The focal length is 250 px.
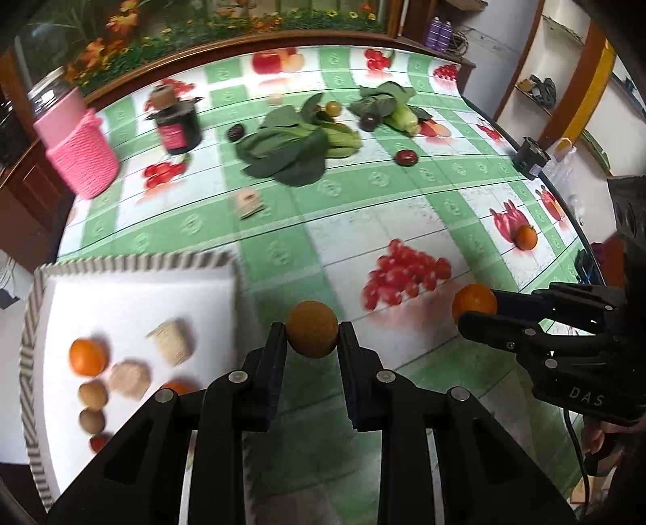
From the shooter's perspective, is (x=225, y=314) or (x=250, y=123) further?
(x=250, y=123)

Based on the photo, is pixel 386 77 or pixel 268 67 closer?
pixel 268 67

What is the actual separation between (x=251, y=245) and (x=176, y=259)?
6.6cm

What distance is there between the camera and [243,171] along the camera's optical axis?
0.801 feet

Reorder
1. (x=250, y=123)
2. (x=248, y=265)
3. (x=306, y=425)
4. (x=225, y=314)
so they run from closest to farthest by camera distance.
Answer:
1. (x=306, y=425)
2. (x=225, y=314)
3. (x=248, y=265)
4. (x=250, y=123)

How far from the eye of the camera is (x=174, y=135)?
23.7cm

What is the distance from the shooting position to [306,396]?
0.504 feet

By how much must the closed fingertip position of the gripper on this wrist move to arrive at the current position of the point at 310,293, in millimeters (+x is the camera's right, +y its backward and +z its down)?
(0, -58, -13)

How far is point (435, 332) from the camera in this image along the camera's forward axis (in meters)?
0.177

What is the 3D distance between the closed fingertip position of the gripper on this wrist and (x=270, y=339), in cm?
3.3

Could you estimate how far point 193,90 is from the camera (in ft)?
0.994

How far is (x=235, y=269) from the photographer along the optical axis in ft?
0.537

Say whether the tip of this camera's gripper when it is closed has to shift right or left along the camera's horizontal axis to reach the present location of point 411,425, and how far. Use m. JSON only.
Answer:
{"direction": "right", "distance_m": 0.028}

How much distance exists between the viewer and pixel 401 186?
0.247m

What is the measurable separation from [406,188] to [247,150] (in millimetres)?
179

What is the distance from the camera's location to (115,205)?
22.4 centimetres

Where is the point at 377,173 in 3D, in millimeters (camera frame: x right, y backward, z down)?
(74, -254, -101)

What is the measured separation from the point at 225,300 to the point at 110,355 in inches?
4.52

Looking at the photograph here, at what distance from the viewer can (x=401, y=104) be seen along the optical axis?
0.277 meters

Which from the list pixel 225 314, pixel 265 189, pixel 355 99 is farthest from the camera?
pixel 355 99

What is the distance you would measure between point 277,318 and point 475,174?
12.62 inches

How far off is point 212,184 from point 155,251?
0.298ft

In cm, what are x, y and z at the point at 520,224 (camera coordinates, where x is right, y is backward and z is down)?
(28.1, -24.3, -5.4)

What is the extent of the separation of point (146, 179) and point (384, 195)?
0.277 metres

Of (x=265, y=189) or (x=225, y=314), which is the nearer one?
(x=225, y=314)

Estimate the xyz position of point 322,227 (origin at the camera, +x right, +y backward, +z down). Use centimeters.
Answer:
(1.0, -21.6, -3.3)

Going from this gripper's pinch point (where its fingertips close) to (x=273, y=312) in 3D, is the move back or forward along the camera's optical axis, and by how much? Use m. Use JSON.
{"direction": "forward", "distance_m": 0.050}
